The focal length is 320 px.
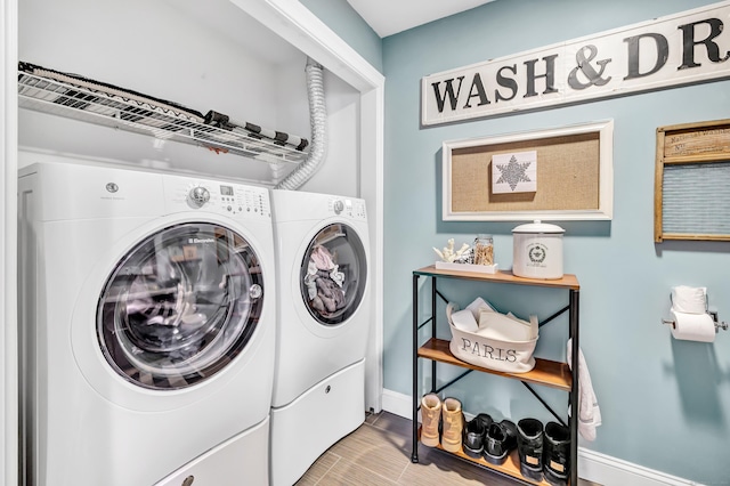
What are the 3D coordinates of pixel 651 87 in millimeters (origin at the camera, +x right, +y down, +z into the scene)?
(1173, -637, 1289)

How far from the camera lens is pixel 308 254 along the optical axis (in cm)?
141

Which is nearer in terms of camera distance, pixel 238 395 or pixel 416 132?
pixel 238 395

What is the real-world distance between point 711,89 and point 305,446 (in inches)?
87.2

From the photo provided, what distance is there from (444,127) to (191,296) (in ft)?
4.86

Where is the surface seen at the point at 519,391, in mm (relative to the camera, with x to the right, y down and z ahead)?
(784, 755, 1600)

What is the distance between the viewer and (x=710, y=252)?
1.23 metres

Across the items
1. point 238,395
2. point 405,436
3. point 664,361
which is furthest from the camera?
point 405,436

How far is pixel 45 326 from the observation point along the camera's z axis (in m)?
0.74

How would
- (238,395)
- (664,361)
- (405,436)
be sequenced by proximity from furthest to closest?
(405,436), (664,361), (238,395)

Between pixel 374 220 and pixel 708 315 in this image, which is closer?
pixel 708 315

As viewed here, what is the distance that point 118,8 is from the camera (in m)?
1.45

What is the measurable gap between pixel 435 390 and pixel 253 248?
51.2 inches

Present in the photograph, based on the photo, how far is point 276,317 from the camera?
1.27 m

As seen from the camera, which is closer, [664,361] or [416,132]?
[664,361]

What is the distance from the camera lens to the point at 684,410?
1.29 m

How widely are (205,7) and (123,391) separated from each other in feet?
6.01

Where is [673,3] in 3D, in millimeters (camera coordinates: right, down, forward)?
(1238, -959, 1265)

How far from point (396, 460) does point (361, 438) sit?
237mm

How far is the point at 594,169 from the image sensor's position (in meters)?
1.39

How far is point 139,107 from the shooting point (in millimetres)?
1242

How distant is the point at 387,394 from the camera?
1.98m

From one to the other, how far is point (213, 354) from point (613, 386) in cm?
168
